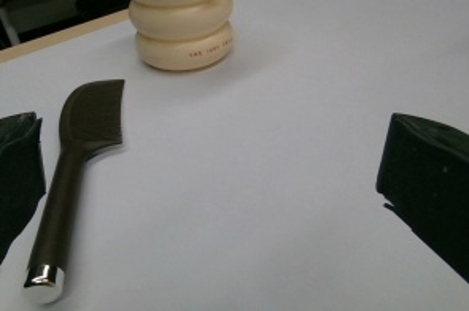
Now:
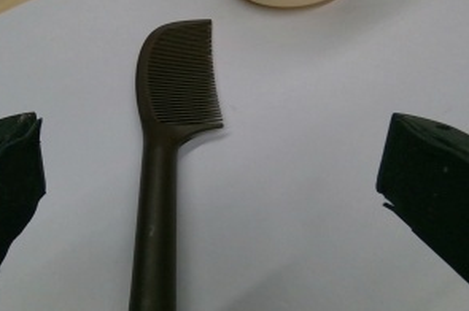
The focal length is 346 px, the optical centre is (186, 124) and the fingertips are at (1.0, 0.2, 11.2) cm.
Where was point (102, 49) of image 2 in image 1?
[36, 101]
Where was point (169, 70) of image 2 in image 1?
[89, 108]
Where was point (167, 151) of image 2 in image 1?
[77, 160]
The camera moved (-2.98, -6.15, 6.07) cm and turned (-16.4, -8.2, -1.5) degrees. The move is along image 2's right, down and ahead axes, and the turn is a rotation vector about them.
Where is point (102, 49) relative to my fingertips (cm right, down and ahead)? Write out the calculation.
Same point in image 1: (36, 101)
Lens distortion: small
Without the rotation = (36, 101) rotated by (16.4, 8.2, 1.5) degrees = (87, -3)
Parallax in y = -3 - 49 = -52 px
Pixels from centre = -3 - 124 = -127 px
Depth = (focal length * move down - pixels from centre * move ahead) / parallax = (346 * (-6.15) - (-127) * 6.07) / (-52) = (-2127.9 - (-770.89)) / (-52) = -1357.01 / (-52) = 26.1 cm
Right of the camera = (x - centre x) * depth / focal length = (102 - 186) * 26.1 / 346 = -6.3 cm
Down from the camera = (y - centre y) * depth / focal length = (49 - 124) * 26.1 / 346 = -5.7 cm
From the fingertips = (right, down, depth) - fingertips = (-6.3, -5.7, 26.1) - (1.0, 0.2, 11.2) = (-7.3, -5.9, 14.9) cm
Would closing now pinch that exact spot? no
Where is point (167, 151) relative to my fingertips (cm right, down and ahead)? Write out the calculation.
Same point in image 1: (77, 160)
Lens distortion: small
Without the rotation = (77, 160) rotated by (16.4, 8.2, 1.5) degrees = (129, 58)
Parallax in y = 58 - 151 = -93 px
Pixels from centre = 58 - 124 = -66 px
Depth = (focal length * move down - pixels from centre * move ahead) / parallax = (346 * (-6.15) - (-66) * 6.07) / (-93) = (-2127.9 - (-400.62)) / (-93) = -1727.28 / (-93) = 18.6 cm
Right of the camera = (x - centre x) * depth / focal length = (167 - 186) * 18.6 / 346 = -1.0 cm
Down from the camera = (y - centre y) * depth / focal length = (151 - 124) * 18.6 / 346 = 1.5 cm
From the fingertips = (right, down, depth) - fingertips = (-1.0, 1.5, 18.6) - (1.0, 0.2, 11.2) = (-2.0, 1.3, 7.4) cm
Would closing now pinch that exact spot? no
